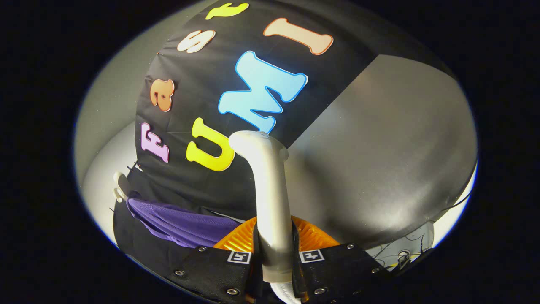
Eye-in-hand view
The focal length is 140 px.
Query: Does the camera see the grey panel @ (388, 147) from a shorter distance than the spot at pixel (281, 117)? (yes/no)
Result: yes
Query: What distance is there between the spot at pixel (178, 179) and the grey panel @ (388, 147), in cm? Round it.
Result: 117
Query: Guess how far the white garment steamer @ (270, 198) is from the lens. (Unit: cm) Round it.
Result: 11
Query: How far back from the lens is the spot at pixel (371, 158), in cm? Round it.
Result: 16
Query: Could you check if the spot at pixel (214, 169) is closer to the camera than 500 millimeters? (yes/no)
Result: no
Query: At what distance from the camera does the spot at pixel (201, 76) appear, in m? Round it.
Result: 0.47
